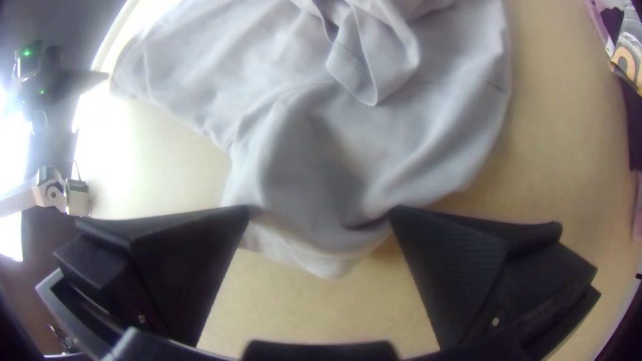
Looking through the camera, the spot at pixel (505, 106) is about 117 millimeters away.
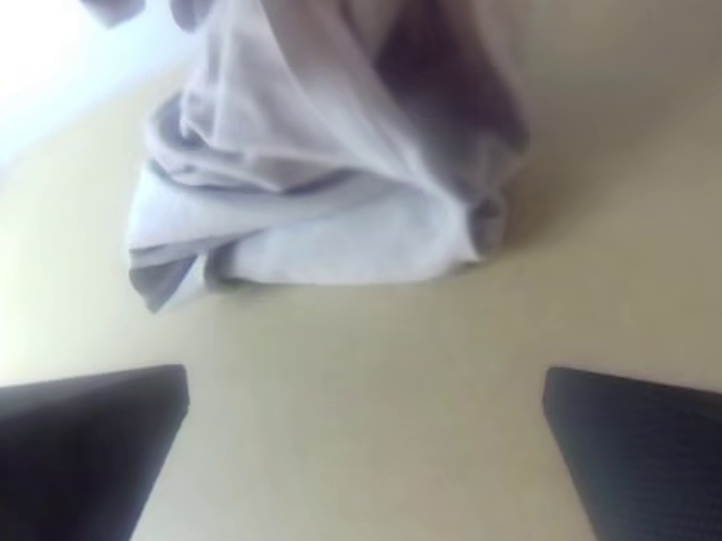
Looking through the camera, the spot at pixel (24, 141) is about 1017 millimeters away.
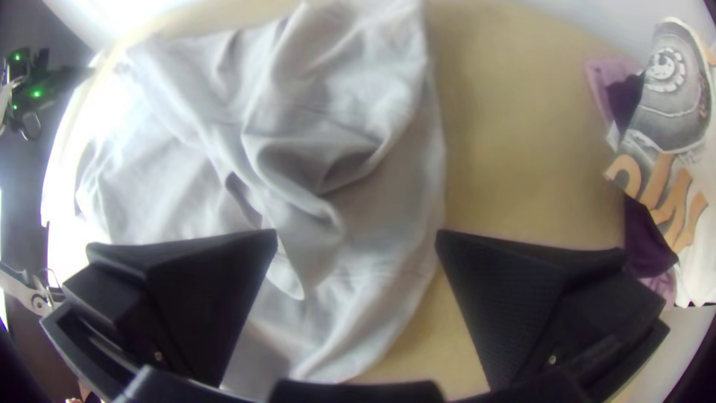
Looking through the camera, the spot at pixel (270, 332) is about 158 millimeters away.
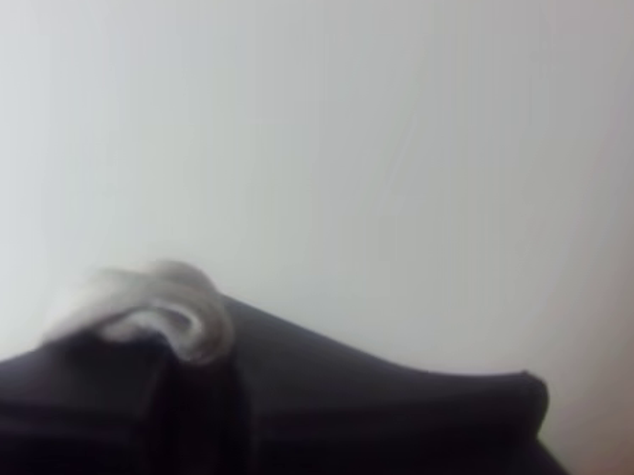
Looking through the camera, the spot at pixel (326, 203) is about 530 millimeters away.
